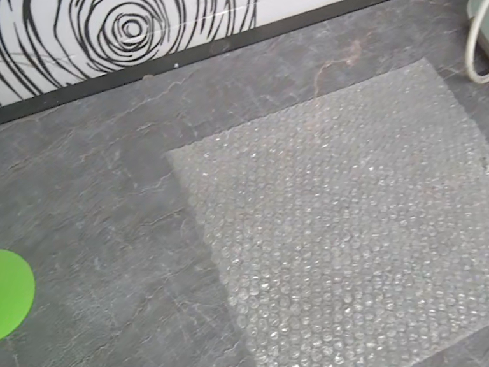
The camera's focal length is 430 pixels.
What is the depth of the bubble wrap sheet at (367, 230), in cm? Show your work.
Real span ≈ 24.9 cm
Opposite edges: (300, 104), (433, 353)
Apparent span = sqrt((433 - 300)^2 + (353 - 104)^2) = 282 px
Distance from the camera = focal length * real span / apparent span = 430 * 24.9 / 282 = 38.0 cm
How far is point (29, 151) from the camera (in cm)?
40.0
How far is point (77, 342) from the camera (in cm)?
33.8
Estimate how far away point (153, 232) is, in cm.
37.7
